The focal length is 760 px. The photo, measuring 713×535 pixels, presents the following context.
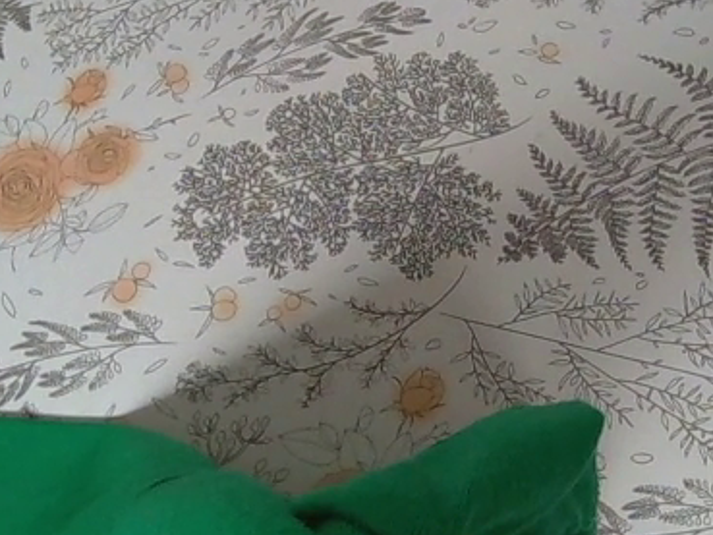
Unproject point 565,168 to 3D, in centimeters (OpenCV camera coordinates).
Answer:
(8.9, -4.2, 31.5)

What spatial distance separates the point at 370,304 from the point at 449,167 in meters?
0.069

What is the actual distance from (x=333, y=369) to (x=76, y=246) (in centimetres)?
13.4

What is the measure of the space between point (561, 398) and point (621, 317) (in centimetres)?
4.1

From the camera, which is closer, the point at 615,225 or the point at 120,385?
the point at 615,225

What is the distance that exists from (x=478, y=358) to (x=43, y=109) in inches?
9.55

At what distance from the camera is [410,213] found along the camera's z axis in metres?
0.324

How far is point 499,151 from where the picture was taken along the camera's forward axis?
1.062 ft

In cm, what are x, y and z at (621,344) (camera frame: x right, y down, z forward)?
(10.4, 3.1, 29.0)

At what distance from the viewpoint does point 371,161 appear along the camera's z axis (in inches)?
13.18

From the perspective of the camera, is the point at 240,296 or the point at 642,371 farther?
the point at 240,296

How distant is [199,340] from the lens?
0.327 m

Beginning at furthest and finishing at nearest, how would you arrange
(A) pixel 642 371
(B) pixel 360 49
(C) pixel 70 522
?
(B) pixel 360 49, (C) pixel 70 522, (A) pixel 642 371

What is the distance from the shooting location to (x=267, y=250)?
1.092 feet

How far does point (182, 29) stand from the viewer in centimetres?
37.6

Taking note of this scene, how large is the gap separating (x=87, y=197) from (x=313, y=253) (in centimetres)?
11.3

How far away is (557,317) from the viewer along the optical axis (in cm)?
29.8

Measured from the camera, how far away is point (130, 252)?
34.6 cm

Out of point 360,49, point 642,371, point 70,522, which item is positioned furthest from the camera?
point 360,49

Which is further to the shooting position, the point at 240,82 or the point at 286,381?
the point at 240,82

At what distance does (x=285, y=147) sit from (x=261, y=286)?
0.065 meters

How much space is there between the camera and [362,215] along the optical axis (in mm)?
328

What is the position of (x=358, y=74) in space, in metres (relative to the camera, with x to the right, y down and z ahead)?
(0.001, -0.088, 0.349)
